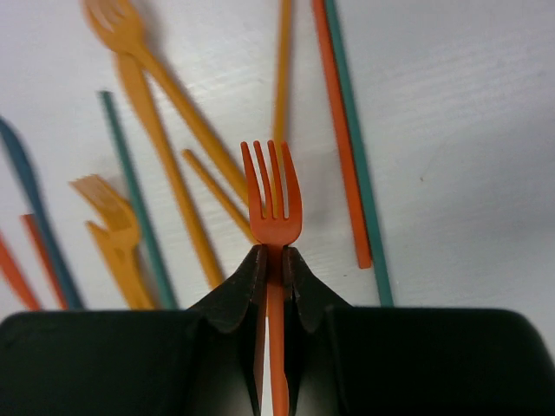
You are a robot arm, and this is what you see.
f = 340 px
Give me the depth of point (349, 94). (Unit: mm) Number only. 157
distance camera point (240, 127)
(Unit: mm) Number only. 171
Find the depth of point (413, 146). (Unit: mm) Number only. 158
